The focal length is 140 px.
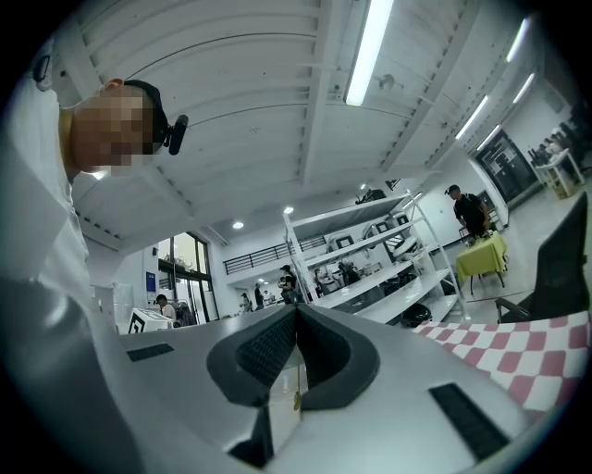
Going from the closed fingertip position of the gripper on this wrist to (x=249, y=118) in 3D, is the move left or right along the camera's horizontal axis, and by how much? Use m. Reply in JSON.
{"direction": "left", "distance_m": 0.499}

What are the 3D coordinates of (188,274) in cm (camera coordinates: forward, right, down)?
(424.3, -396.9, 141.0)

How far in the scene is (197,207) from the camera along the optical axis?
6.589 ft

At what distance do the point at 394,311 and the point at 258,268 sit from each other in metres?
5.78

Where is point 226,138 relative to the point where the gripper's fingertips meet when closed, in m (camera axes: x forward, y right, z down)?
(1.176, -0.790, -1.145)

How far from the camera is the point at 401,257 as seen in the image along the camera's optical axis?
1517 millimetres

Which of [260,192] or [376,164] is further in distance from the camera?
[376,164]

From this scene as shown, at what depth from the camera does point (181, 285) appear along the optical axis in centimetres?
374.4

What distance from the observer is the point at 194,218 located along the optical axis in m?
1.93

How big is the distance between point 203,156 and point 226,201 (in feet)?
2.76

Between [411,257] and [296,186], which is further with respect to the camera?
[296,186]

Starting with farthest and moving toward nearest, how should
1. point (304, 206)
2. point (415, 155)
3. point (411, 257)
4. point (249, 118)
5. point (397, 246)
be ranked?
point (304, 206) → point (415, 155) → point (397, 246) → point (411, 257) → point (249, 118)

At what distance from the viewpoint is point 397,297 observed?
59.45 inches

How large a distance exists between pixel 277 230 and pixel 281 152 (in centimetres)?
523.9

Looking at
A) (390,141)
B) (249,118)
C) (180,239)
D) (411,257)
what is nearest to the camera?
(249,118)

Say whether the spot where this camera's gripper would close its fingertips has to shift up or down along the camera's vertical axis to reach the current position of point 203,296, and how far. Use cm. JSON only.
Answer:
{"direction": "down", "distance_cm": 235.2}

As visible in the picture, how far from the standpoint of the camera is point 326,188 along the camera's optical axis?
96.04 inches

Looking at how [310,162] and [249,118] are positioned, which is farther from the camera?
[310,162]

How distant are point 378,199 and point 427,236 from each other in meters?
4.49

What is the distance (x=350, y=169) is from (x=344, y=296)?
237.2 cm

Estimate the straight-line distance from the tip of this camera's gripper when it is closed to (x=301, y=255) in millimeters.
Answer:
1202

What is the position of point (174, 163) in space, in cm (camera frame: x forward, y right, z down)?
(123.3, -146.3, -86.2)

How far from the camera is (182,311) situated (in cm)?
301.9

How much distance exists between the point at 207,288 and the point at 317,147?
6535 mm

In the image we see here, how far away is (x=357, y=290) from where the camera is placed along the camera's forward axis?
123.6cm

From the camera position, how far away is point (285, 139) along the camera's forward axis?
1.57m

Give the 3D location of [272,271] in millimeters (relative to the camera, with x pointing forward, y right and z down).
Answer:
(6201, -1133, 1638)
